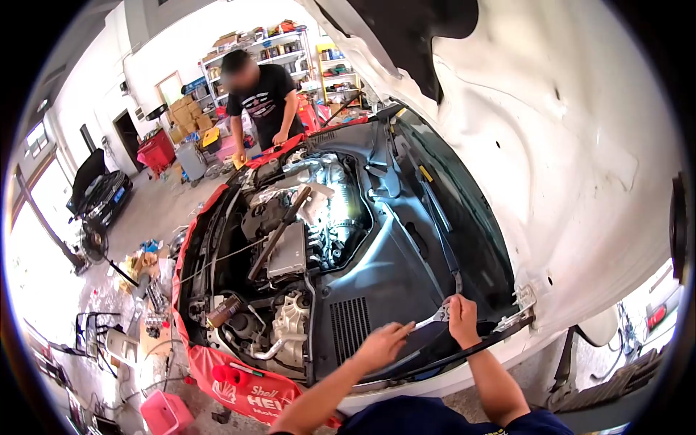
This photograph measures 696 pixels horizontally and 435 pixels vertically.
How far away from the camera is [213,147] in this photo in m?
3.25

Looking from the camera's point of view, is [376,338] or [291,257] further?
[291,257]

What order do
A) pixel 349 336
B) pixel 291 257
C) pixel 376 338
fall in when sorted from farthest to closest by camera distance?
pixel 291 257 > pixel 349 336 > pixel 376 338

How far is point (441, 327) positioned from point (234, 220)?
51.62 inches

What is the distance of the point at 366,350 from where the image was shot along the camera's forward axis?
1.476ft

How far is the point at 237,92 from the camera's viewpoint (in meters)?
1.29

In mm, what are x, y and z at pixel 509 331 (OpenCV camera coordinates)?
(316, 199, 311)

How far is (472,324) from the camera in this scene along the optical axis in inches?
15.80

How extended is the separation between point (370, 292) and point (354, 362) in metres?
0.25

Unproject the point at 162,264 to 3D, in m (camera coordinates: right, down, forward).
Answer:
(-2.164, 0.413, 1.911)

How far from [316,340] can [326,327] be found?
5.2 cm

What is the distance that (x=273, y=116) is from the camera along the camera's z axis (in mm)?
1489

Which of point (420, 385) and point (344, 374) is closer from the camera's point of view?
point (344, 374)

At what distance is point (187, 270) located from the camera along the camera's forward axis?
99.0 cm

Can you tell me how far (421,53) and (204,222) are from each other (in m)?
1.46

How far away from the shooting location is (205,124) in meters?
3.56

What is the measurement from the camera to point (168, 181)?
3763mm

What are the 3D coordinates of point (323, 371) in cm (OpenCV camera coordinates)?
(-7.3, 42.9, 57.1)

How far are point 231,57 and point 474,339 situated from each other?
178.2 cm

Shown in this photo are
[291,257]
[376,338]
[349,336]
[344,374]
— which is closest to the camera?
[344,374]

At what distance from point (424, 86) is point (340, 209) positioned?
57.8cm

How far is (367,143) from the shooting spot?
1219mm
